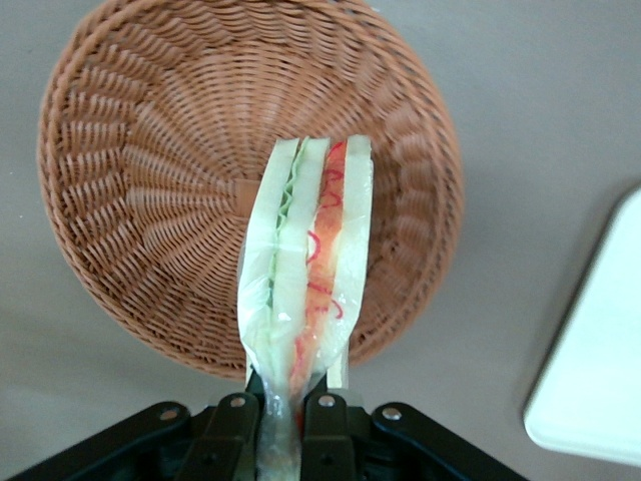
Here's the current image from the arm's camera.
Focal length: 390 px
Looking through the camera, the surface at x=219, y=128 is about 289 millimetres away.
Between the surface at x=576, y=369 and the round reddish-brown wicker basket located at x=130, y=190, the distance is 418 millimetres.
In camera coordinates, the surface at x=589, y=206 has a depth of 300 millimetres.
